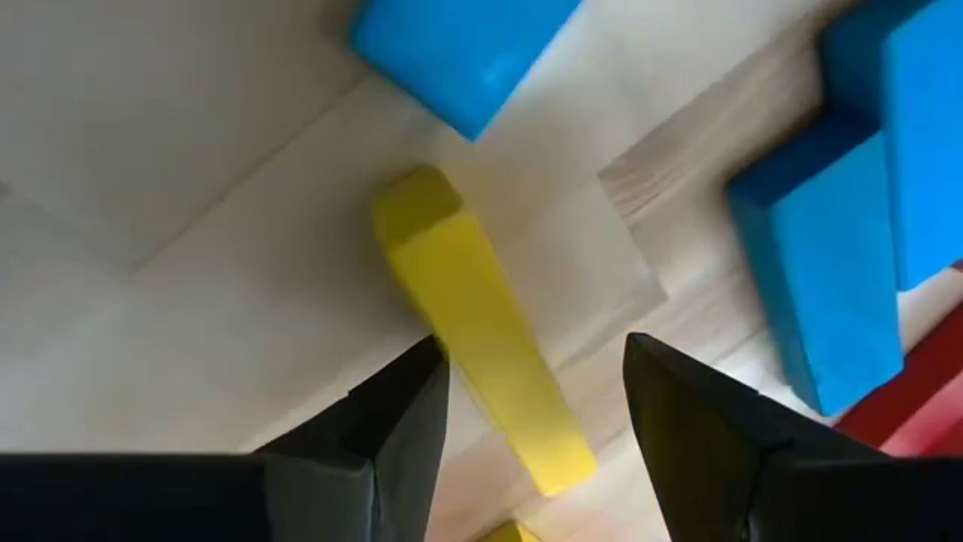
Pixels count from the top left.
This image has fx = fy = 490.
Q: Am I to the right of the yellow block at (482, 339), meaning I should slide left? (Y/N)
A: Y.
